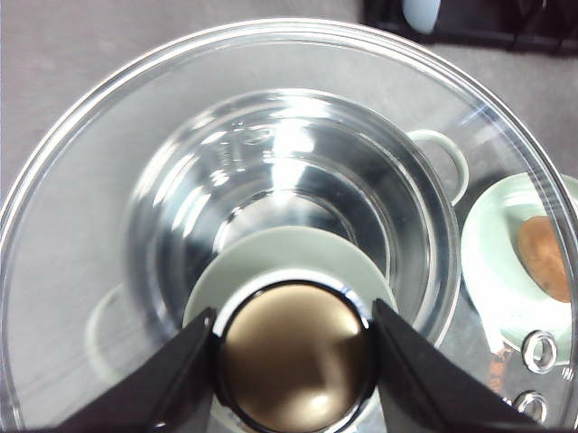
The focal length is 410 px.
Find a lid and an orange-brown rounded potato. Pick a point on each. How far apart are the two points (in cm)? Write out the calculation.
Lid: at (479, 191), depth ~ 47.3 cm
Orange-brown rounded potato: at (538, 248), depth ~ 42.5 cm
Difference in the image plane ~ 7.3 cm
Depth difference = 47.3 - 42.5 = 4.8 cm
Straight-line distance = sqrt(difference in the image plane**2 + depth difference**2) = sqrt(7.3**2 + 4.8**2) = 8.7 cm
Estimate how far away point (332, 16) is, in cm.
50.9
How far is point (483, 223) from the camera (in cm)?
45.8
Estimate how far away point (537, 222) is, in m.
0.436
